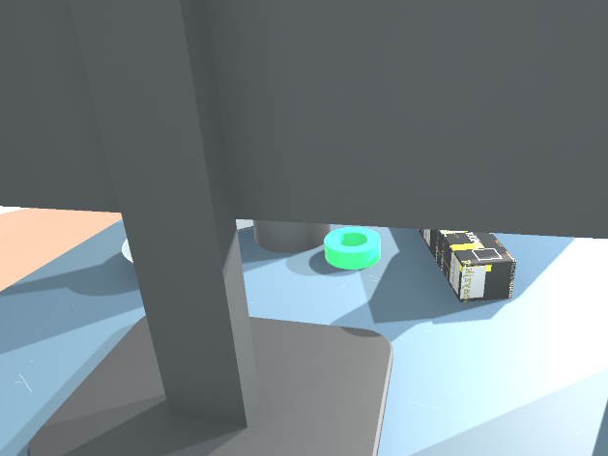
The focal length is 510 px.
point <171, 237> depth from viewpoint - 10.7 inches
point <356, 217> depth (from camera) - 10.6 inches
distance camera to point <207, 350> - 11.9 inches
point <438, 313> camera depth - 17.1 inches
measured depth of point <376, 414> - 12.8 inches
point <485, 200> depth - 9.7 inches
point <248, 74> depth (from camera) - 9.8 inches
